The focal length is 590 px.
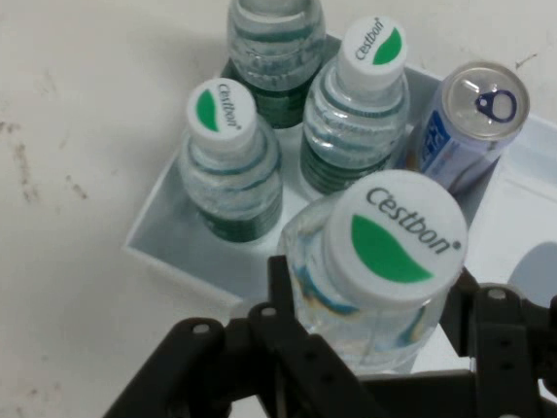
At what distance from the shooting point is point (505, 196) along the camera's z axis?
37.5cm

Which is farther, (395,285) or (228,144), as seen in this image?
(228,144)

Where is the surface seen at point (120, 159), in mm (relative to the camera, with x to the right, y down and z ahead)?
(-123, -38, 457)

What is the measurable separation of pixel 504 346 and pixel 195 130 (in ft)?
0.59

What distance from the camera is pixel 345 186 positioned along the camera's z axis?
386mm

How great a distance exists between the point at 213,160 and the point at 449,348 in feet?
0.59

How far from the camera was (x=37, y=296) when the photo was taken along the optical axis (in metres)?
0.43

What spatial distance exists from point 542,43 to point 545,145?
0.14 meters

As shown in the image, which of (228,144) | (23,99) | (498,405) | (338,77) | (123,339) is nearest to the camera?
(498,405)

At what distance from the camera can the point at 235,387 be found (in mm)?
141

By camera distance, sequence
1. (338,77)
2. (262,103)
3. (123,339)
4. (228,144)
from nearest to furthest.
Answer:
(228,144)
(338,77)
(262,103)
(123,339)

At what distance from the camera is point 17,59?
1.572ft

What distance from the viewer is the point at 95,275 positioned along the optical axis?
0.43 metres

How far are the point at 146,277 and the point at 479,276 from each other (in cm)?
23.1

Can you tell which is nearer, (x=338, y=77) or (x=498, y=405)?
(x=498, y=405)

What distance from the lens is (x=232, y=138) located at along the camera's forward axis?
0.26 metres

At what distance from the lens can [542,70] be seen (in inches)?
19.14

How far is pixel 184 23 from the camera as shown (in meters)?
0.49

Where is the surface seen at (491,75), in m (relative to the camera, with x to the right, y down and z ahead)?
(0.118, -0.074, 0.333)

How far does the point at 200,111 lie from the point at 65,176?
22.8 cm

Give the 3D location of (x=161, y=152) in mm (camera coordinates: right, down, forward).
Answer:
(-91, -45, 459)

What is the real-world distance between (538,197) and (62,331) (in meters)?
0.34

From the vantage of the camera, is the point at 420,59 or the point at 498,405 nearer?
the point at 498,405
